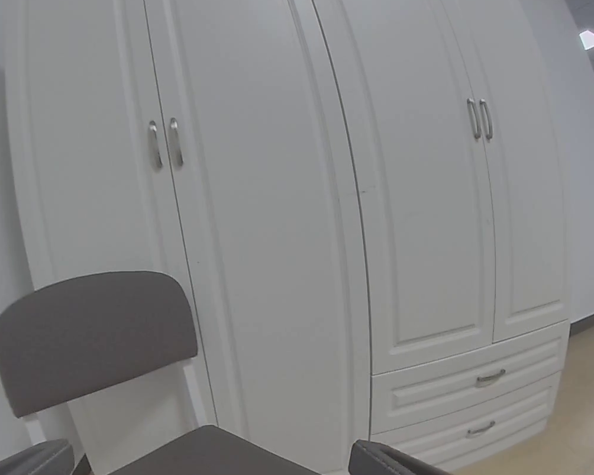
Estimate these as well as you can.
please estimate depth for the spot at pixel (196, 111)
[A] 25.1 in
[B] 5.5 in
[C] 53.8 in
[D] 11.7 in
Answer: [A]
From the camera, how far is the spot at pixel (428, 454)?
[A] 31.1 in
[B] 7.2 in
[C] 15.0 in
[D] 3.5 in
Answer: [A]
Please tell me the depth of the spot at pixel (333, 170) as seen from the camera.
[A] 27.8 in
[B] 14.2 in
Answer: [A]
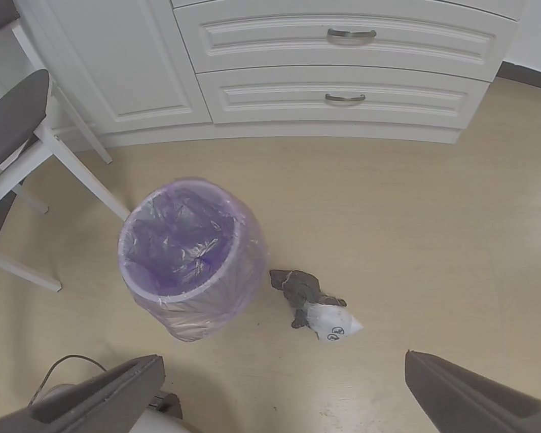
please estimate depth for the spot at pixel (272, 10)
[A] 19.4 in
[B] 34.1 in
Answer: [A]
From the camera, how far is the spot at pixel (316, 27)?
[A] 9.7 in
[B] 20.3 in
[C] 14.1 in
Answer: [B]
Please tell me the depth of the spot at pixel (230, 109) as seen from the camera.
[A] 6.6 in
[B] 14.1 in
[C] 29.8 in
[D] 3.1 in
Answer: [C]
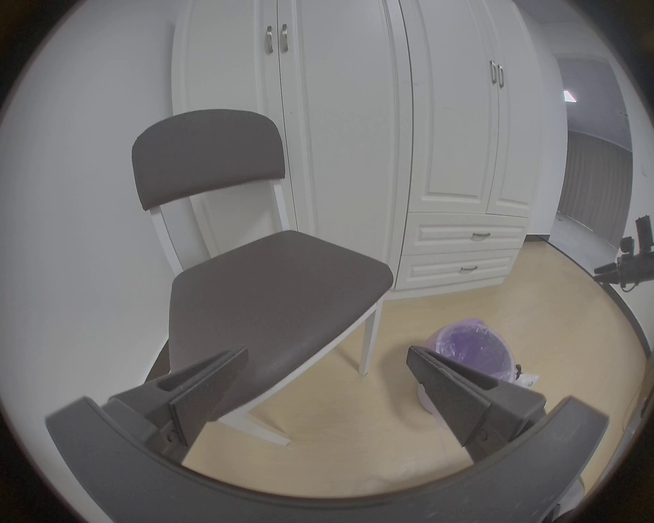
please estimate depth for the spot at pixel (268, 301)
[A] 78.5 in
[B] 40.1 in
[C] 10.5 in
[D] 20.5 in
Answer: [C]
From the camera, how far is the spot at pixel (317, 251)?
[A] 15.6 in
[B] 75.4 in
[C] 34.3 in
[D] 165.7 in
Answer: [A]
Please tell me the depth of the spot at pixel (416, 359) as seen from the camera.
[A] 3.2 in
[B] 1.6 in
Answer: [A]
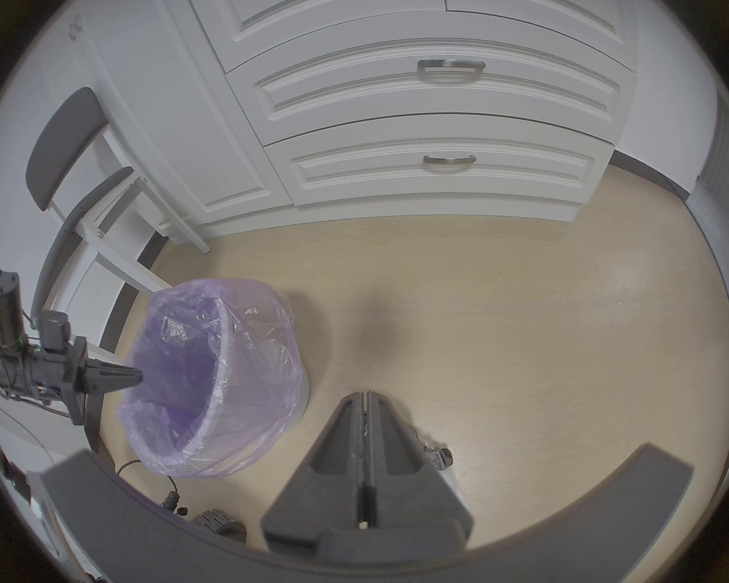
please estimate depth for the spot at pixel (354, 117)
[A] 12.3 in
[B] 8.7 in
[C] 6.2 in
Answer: [A]
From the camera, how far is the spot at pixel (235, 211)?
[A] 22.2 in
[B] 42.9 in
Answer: [A]
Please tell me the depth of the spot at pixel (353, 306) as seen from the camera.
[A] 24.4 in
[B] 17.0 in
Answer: [B]
